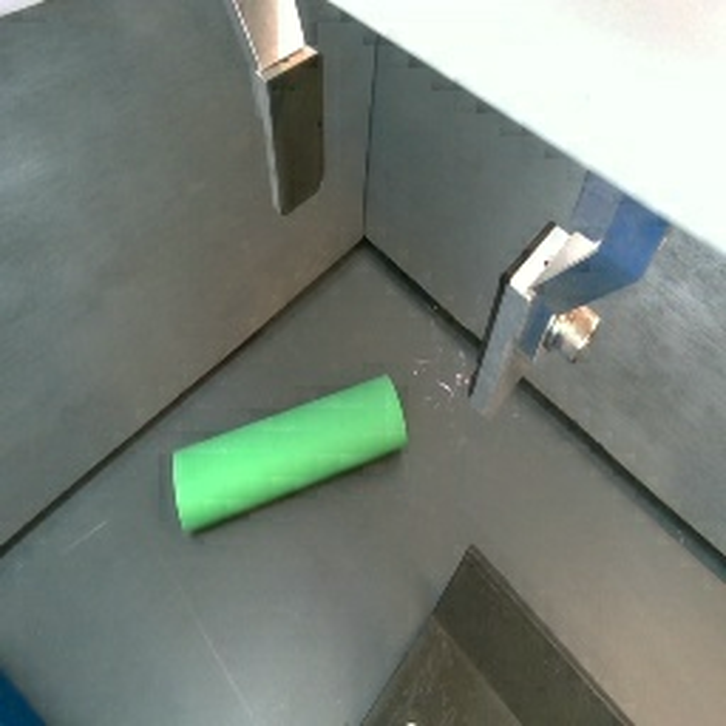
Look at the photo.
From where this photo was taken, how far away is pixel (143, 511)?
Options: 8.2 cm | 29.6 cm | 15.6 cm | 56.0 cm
29.6 cm

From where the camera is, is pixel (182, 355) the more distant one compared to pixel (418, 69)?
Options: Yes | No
No

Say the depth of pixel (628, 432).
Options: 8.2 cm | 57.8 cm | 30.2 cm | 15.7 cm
30.2 cm

